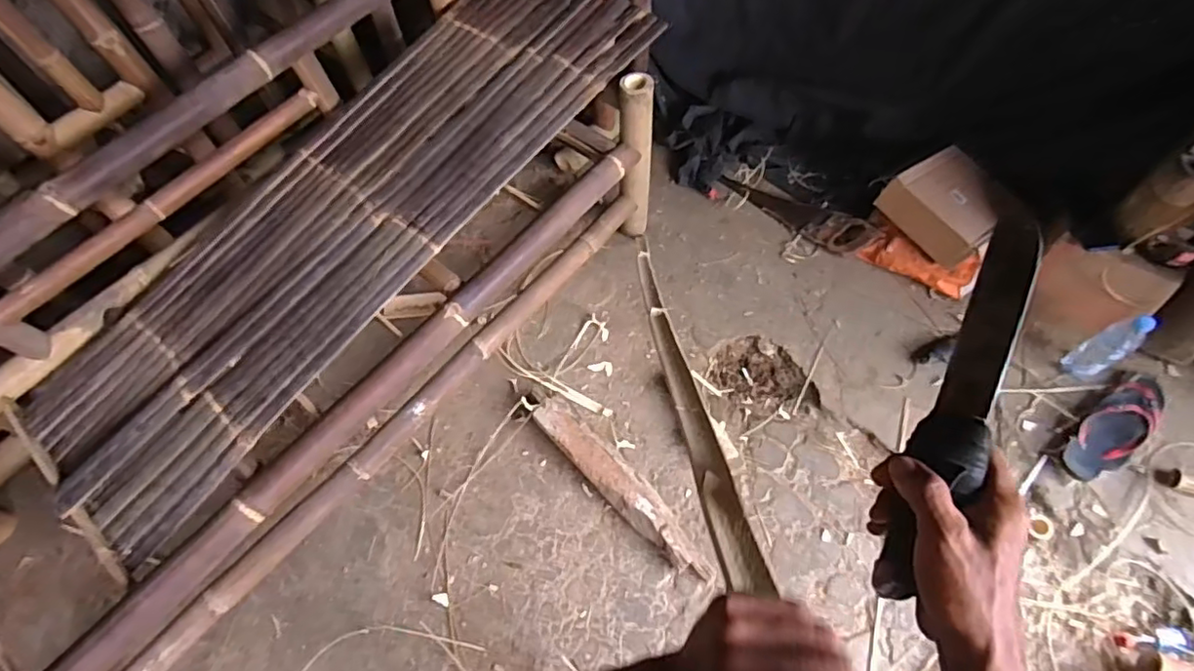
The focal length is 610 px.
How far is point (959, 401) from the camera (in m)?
0.387
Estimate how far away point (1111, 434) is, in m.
1.331
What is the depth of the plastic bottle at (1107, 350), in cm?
138.3
